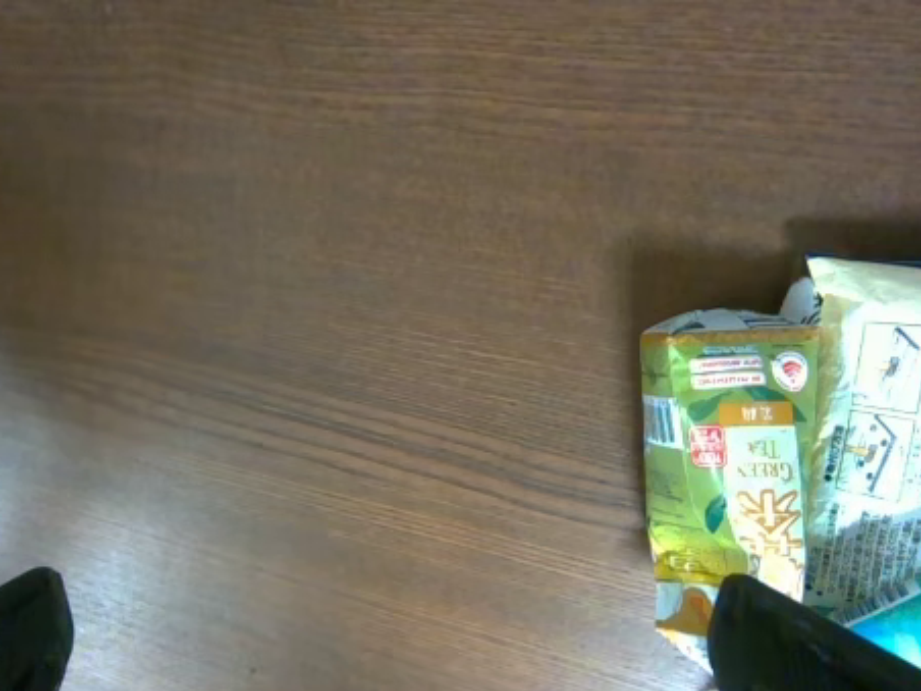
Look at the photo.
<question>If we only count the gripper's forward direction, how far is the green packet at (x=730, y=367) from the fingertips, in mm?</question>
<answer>145 mm</answer>
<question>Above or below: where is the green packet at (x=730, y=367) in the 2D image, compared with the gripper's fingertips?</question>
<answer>above</answer>
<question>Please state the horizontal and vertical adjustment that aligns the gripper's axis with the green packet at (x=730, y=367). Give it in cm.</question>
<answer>12.3 cm to the right, then 2.9 cm down</answer>
